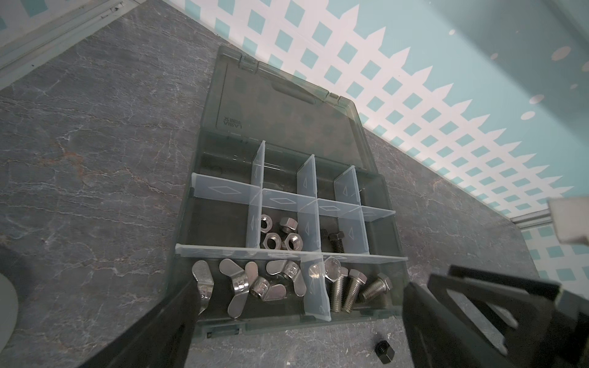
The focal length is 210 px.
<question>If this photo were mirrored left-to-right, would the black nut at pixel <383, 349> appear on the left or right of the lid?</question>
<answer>left</answer>
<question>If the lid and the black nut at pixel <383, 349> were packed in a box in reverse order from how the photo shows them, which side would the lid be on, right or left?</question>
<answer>right</answer>
